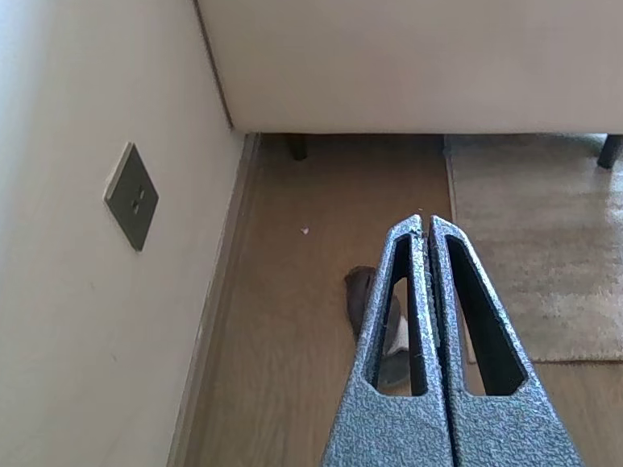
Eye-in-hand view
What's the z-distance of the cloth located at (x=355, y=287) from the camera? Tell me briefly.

Around 35.4 inches.

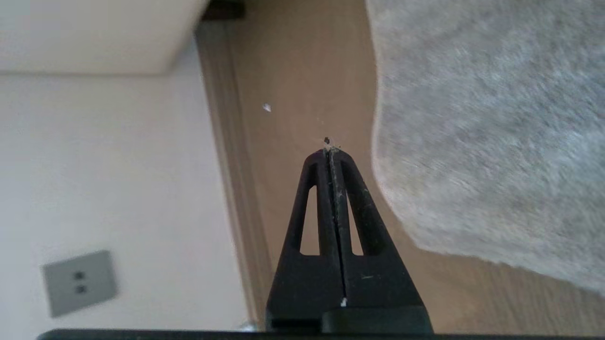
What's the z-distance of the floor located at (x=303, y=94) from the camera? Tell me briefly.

Around 20.5 inches.

